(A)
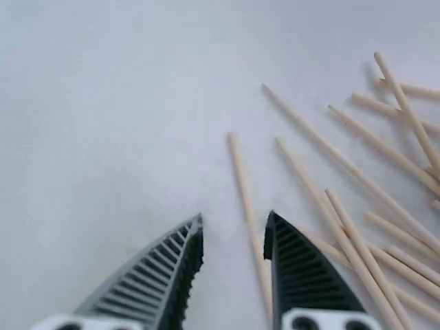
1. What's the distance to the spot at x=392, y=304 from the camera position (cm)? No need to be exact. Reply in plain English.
Its depth is about 15 centimeters.
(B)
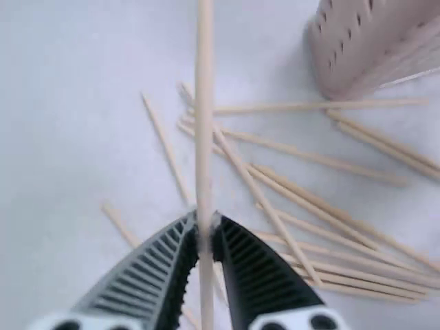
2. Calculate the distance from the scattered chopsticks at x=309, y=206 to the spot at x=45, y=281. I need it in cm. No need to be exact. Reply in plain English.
Straight line: 23 centimeters.
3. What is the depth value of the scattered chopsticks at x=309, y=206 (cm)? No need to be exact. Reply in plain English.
I'd say 24 centimeters.
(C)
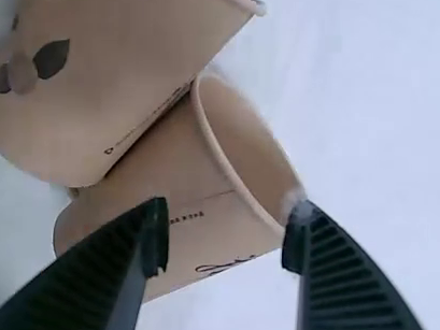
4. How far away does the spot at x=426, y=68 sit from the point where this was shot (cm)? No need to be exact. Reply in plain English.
Estimated at 21 centimeters.
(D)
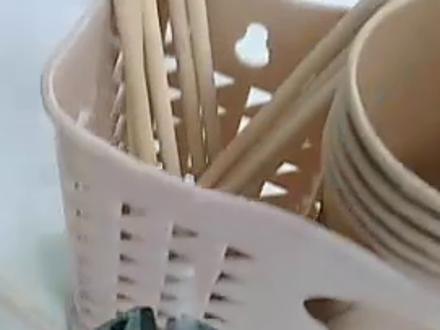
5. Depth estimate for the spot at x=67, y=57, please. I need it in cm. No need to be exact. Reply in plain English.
It's about 20 centimeters away.
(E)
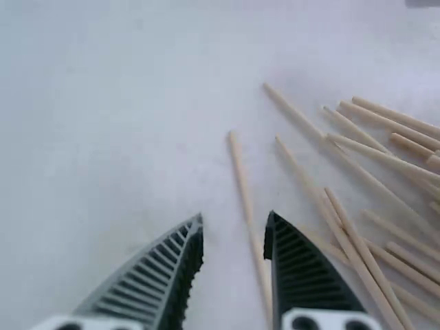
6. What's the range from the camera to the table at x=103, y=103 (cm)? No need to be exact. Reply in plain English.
Roughly 23 centimeters from the viewpoint.
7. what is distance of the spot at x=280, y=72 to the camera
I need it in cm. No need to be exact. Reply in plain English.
21 centimeters.
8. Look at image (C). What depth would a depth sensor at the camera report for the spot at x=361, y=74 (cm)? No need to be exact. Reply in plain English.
Depth: 21 centimeters.
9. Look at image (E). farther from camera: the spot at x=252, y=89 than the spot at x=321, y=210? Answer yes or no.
yes
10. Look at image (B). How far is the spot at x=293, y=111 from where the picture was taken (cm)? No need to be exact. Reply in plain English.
Roughly 24 centimeters from the viewpoint.
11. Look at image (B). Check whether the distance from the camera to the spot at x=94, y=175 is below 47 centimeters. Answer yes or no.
yes
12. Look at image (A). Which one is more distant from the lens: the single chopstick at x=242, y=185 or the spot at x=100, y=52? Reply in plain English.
I'd go with the spot at x=100, y=52.
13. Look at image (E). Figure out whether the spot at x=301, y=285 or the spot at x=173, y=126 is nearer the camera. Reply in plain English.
Pretty sure it's the spot at x=301, y=285.
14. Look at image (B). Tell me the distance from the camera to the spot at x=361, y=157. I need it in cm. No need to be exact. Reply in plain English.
24 centimeters or so.
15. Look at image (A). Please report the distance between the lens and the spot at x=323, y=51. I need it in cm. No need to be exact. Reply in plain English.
Somewhere near 21 centimeters.
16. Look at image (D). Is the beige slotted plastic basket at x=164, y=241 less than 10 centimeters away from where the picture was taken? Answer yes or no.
no
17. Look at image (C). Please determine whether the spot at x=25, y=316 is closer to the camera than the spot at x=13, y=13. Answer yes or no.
yes
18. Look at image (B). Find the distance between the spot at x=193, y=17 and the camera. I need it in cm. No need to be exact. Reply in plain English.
Roughly 24 centimeters.
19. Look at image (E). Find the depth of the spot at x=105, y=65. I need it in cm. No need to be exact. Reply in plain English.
24 centimeters or so.
